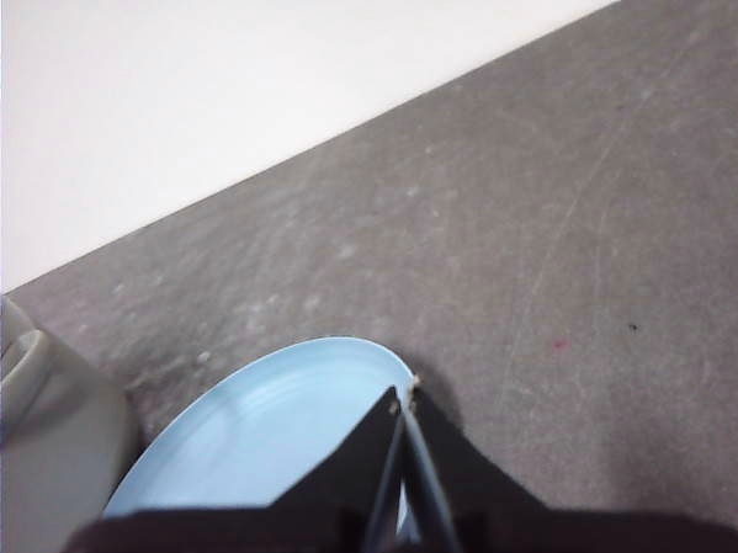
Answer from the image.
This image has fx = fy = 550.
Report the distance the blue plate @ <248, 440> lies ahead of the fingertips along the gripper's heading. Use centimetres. 17 centimetres
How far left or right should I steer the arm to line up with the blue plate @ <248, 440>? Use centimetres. 10 centimetres to the left
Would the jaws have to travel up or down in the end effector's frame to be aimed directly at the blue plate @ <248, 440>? down
